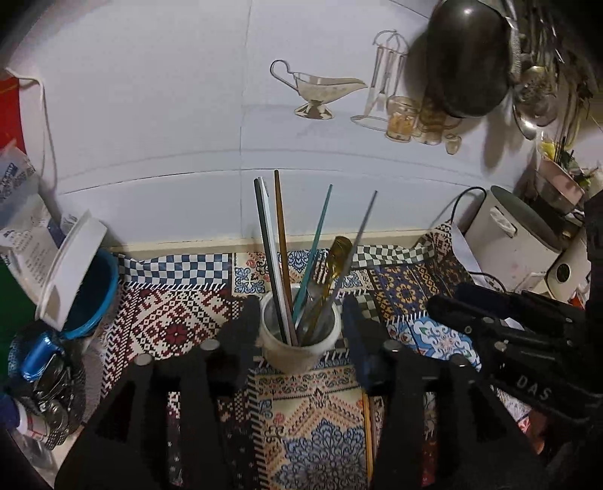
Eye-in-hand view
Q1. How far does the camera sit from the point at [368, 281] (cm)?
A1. 40.9 cm

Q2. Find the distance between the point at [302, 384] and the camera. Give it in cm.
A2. 26.0 cm

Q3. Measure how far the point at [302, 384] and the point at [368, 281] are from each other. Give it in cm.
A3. 22.1 cm

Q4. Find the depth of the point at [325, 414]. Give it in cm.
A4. 23.0 cm

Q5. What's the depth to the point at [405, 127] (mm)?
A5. 312 mm

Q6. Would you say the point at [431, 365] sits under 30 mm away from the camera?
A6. no

